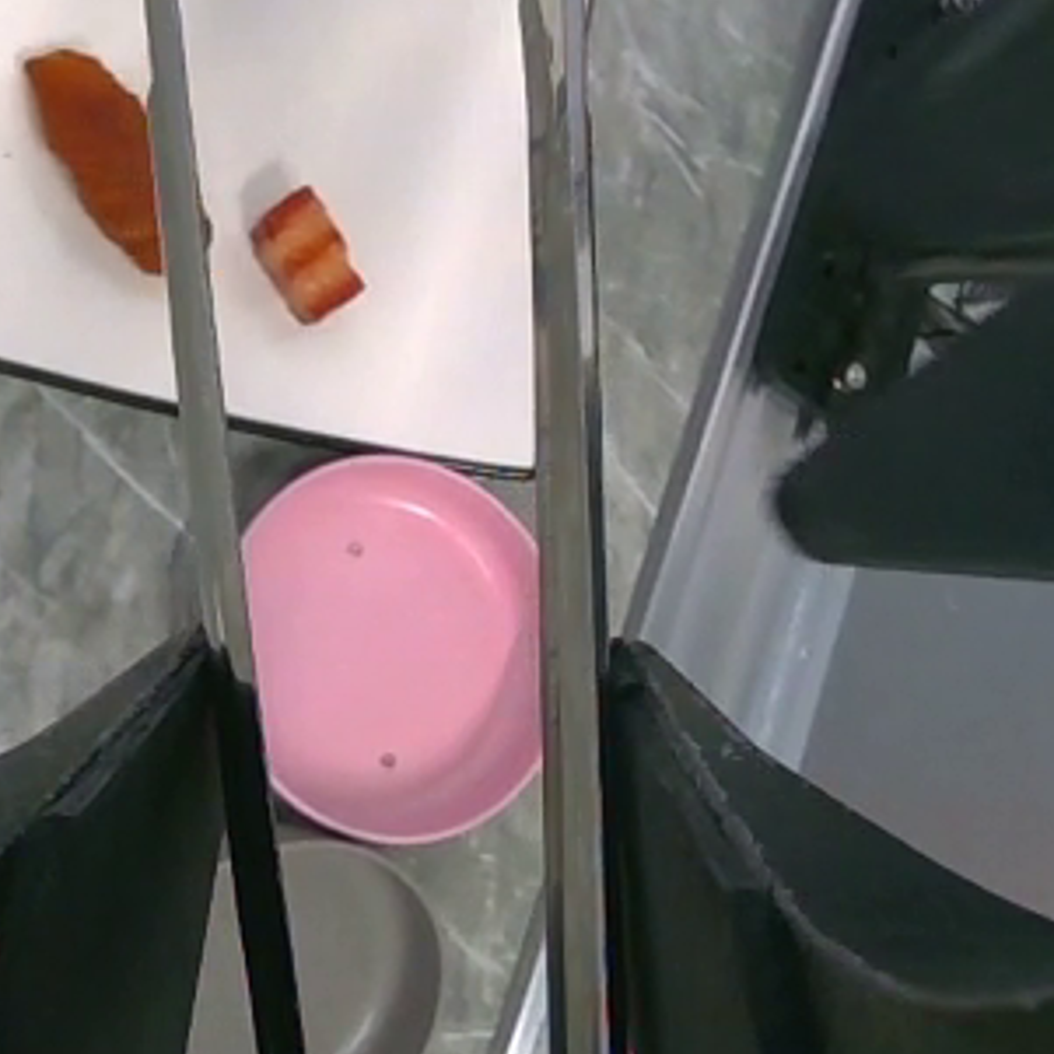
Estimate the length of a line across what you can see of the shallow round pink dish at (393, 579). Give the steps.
Actual span ≈ 11.1 cm
Edge pixels: (392, 460), (392, 842)
Span in pixels = 842 - 460 = 382 px
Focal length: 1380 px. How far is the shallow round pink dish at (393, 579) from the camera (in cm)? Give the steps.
Depth = focal length × actual span / span in pixels = 1380 × 11.1 / 382 = 40.1 cm
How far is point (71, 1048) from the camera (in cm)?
9.2
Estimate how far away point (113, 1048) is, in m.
0.10
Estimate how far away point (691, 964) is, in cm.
8.9
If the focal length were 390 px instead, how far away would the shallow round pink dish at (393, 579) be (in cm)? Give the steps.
Depth = focal length × actual span / span in pixels = 390 × 11.1 / 382 = 11.3 cm
